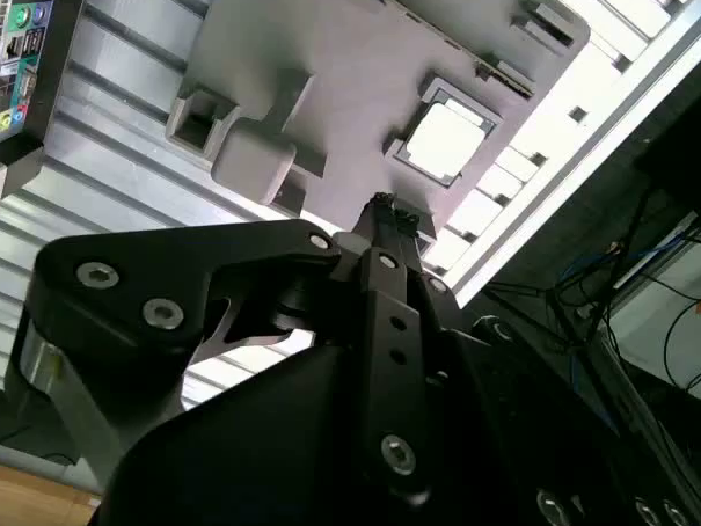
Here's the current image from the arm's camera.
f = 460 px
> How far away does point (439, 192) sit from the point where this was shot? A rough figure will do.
Somewhere near 35 centimeters.
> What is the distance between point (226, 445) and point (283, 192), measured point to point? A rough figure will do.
Just about 28 centimeters.
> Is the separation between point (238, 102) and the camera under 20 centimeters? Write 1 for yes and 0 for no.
0
